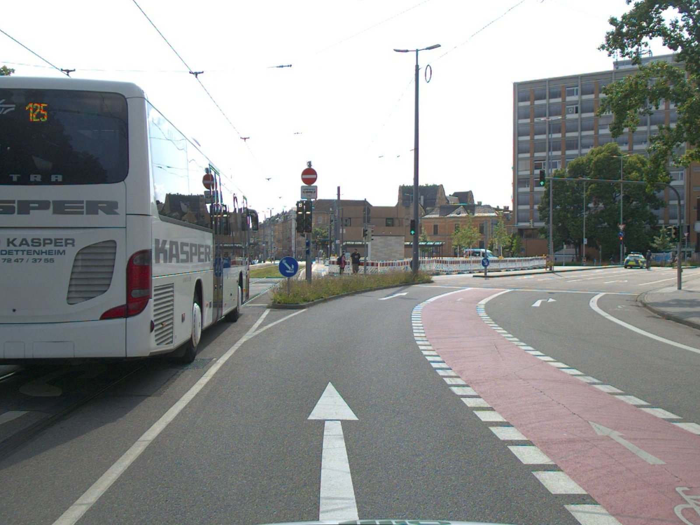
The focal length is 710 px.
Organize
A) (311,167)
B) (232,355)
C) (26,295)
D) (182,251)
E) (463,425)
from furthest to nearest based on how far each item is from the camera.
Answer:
(311,167) > (232,355) > (182,251) > (26,295) > (463,425)

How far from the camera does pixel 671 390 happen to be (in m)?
8.66

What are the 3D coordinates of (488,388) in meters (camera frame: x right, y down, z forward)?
(1.67, 1.44, 8.48)

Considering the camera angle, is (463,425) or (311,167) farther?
(311,167)

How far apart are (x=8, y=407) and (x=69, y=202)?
82.5 inches

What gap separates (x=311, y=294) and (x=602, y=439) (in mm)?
15794

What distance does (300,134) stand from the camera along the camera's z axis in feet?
81.3

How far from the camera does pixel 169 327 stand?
795 cm

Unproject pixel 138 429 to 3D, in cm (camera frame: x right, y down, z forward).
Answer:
(-188, 142, 631)

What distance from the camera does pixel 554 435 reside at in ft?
20.8

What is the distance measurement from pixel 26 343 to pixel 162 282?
4.62 feet

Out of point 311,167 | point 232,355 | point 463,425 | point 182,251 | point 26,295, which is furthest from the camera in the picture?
point 311,167

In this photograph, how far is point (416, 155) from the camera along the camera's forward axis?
3823 cm

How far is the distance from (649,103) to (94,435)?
3097 cm

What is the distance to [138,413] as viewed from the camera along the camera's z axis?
6.90 metres

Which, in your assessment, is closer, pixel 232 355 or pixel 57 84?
pixel 57 84

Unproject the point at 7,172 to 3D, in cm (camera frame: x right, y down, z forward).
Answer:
(-373, -94, 772)

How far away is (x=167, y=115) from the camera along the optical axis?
821 centimetres

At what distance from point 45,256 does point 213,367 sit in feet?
10.8

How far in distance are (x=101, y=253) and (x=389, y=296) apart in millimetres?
19986

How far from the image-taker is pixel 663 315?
69.8 feet

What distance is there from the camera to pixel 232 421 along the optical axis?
21.7 ft

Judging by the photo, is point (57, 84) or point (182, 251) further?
point (182, 251)
